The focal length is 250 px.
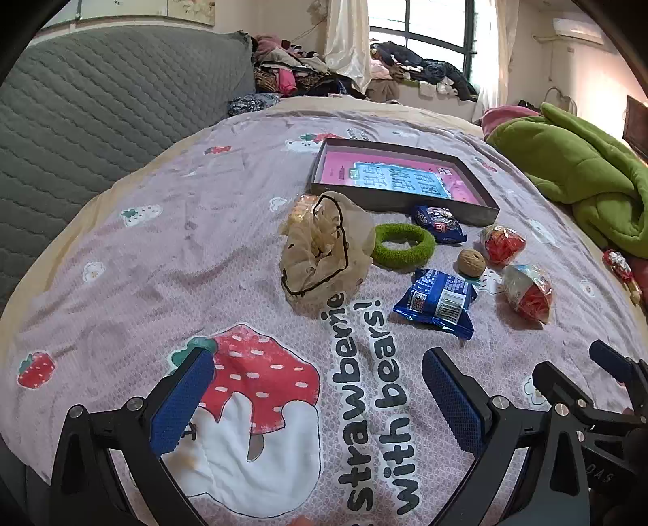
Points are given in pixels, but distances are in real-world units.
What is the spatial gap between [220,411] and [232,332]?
0.216 ft

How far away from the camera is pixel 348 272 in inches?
8.13

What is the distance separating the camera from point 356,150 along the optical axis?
1.572 ft

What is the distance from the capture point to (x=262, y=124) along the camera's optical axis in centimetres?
66.2

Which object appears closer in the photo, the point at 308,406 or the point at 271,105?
the point at 308,406

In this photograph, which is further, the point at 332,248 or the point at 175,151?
the point at 175,151

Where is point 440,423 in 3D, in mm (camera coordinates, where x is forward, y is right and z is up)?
(138, 84, -102)

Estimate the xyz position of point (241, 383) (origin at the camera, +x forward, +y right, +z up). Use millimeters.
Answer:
(160, -56, -76)

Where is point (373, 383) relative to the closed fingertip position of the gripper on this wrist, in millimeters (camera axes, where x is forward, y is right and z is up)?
(35, 38, -41)

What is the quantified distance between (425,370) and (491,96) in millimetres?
3121

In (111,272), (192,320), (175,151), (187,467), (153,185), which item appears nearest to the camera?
(187,467)

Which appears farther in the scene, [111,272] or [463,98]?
[463,98]

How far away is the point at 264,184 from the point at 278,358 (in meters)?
0.302

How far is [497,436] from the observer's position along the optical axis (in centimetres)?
4.6

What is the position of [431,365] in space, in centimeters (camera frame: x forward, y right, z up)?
(9.9, 5.0, -3.9)

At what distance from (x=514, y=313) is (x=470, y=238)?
13.9cm

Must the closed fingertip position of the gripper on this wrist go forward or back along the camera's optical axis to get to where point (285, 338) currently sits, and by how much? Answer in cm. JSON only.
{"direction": "forward", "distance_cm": 6.2}

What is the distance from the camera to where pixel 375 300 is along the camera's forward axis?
0.722ft

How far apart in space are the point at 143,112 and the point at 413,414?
3.072 ft

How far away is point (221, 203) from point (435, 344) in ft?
1.095

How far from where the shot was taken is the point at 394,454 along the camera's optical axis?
126mm

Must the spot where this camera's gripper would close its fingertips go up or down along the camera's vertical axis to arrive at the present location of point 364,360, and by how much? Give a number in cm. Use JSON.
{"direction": "down", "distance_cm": 2.7}

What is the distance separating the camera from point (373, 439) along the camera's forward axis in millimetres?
136

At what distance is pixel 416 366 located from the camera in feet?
0.560

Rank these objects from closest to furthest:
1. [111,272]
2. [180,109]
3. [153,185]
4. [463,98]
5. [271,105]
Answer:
[111,272] < [153,185] < [180,109] < [271,105] < [463,98]

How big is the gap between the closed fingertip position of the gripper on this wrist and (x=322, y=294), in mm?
84

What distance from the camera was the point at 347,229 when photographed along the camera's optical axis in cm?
22.1
